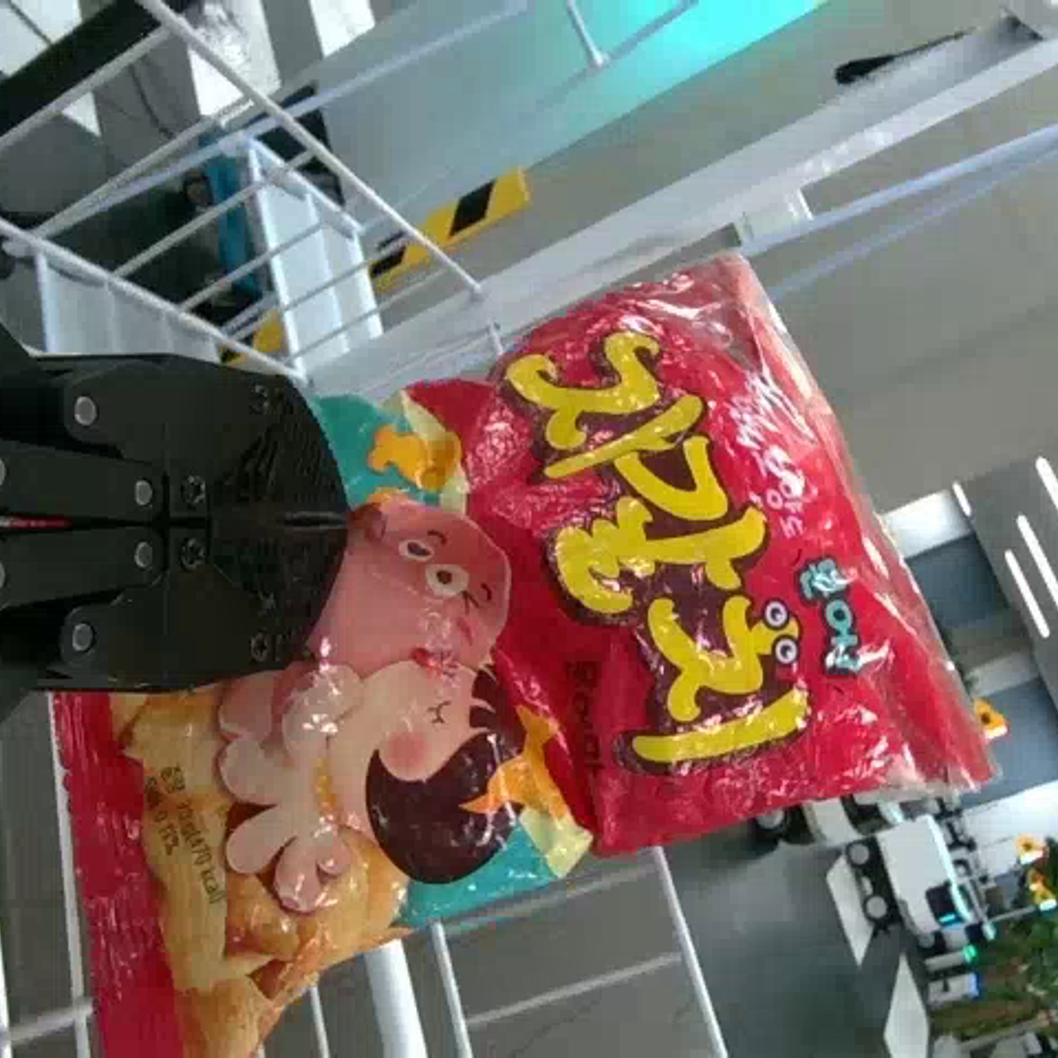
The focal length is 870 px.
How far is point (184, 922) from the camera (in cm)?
17.6
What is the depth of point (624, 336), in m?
0.23
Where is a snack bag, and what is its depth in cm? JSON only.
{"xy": [624, 622], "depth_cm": 20.5}
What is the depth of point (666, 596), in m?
0.21
